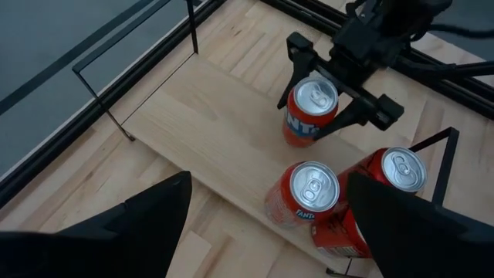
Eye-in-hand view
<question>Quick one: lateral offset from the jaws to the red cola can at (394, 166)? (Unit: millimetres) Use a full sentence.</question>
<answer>The lateral offset of the red cola can at (394, 166) from the gripper fingertips is 157 mm to the right.</answer>
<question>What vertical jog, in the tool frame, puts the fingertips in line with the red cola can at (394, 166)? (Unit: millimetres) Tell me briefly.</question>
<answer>You'd move 70 mm down.</answer>
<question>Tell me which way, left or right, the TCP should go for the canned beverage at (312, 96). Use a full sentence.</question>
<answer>Aligning the TCP with the canned beverage at (312, 96) requires a shift to the right.</answer>
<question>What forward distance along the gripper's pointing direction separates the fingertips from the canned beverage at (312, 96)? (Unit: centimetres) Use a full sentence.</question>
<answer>Looking down the gripper's axis, the fingertips are behind the canned beverage at (312, 96) by 22 cm.</answer>
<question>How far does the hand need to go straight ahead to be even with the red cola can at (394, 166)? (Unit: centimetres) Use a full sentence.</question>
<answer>Along the tool axis, the red cola can at (394, 166) sits beyond the tool tip by 16 cm.</answer>
